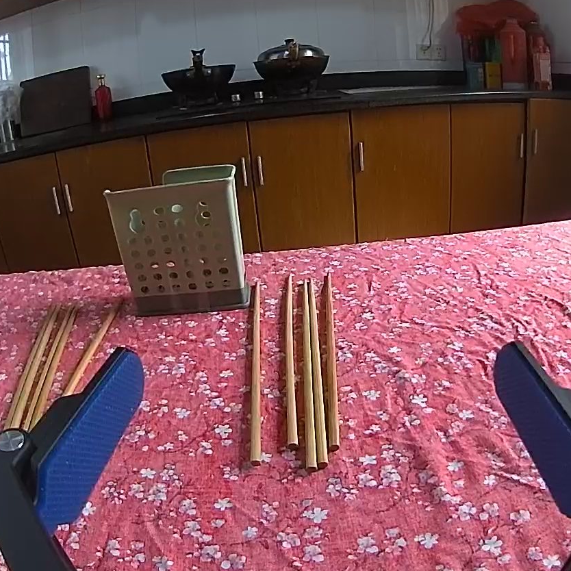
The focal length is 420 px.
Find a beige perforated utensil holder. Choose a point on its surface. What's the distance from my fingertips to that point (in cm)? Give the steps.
Where the fingertips would meet: pixel (322, 344), depth ~ 12.9 cm
Beige perforated utensil holder: pixel (177, 232), depth ~ 40.4 cm
Forward = object depth - fingertip depth = 40.4 - 12.9 = 27.5 cm
Right of the fingertips ~ -14.2 cm
Down from the fingertips ~ -3.2 cm
Total distance = sqrt(forward**2 + right**2 + down**2) = sqrt(27.5**2 + (-14.2)**2 + (-3.2)**2) = 31.1 cm
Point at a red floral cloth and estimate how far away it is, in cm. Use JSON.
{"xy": [413, 554], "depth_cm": 17.4}
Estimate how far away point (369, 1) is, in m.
1.928
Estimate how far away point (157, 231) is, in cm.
40.0
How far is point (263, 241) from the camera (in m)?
1.639
